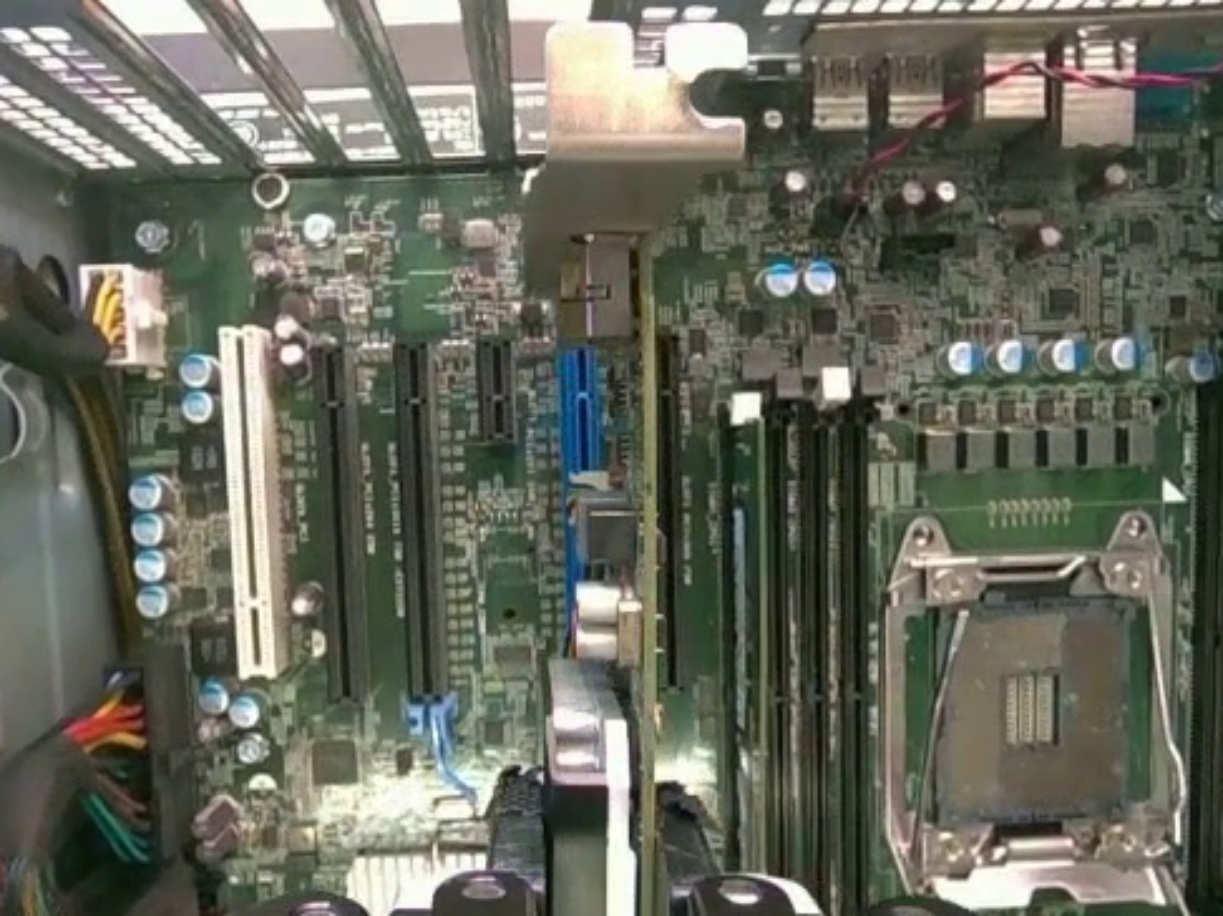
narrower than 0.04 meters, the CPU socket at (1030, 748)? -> nope
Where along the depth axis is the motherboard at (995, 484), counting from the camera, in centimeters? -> 25.4
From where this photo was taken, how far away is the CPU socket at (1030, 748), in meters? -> 0.258
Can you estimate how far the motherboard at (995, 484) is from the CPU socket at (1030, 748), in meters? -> 0.070
